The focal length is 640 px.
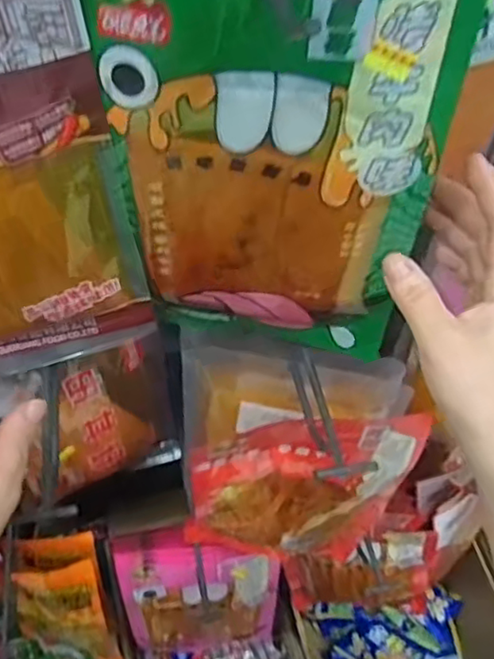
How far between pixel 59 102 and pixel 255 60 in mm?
100

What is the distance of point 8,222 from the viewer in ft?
1.135

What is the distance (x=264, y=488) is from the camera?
0.559 meters

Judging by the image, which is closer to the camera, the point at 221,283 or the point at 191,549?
the point at 221,283

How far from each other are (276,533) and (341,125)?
0.403m

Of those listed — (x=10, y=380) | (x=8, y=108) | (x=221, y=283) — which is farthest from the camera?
(x=10, y=380)

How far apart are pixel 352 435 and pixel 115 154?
276 mm

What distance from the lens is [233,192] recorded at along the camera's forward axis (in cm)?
34.6

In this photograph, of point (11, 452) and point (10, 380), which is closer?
point (11, 452)

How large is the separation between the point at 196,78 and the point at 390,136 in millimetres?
97

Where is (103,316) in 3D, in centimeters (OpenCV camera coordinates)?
(-9.9, -0.9, 42.7)

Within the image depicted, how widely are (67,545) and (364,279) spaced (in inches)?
19.18

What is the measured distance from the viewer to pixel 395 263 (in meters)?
0.340

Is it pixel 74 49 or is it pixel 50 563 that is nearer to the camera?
pixel 74 49

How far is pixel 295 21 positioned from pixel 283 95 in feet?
0.121

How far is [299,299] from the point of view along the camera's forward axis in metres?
0.419

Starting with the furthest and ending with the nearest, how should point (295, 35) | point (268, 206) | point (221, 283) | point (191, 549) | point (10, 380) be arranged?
point (191, 549) > point (10, 380) > point (221, 283) > point (268, 206) > point (295, 35)

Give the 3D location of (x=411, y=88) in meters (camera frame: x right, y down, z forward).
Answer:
(0.073, -0.108, 0.291)

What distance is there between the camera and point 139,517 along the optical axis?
1.099 meters

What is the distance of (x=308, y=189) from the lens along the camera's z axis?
0.338 metres

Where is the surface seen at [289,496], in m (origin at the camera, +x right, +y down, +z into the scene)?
(0.034, 0.139, 0.542)

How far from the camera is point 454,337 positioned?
318 millimetres

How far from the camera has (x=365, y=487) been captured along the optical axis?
52.8cm
